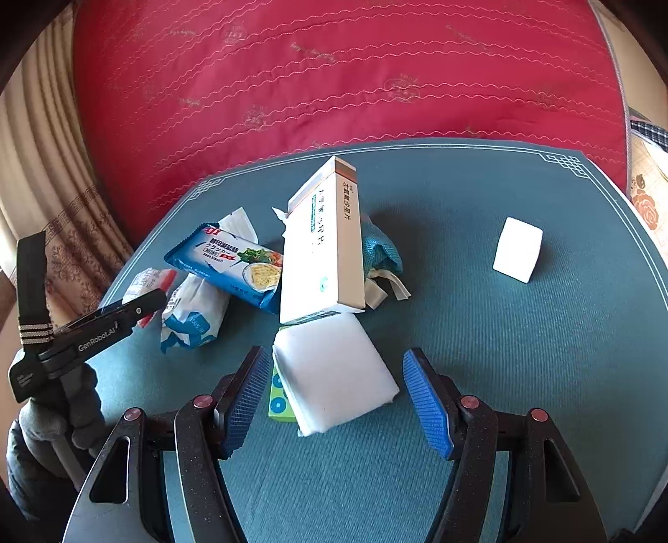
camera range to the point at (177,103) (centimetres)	45.5
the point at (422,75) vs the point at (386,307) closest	point at (386,307)
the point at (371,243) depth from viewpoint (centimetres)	14.6
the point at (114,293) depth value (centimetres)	29.9
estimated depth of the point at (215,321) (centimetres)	17.1
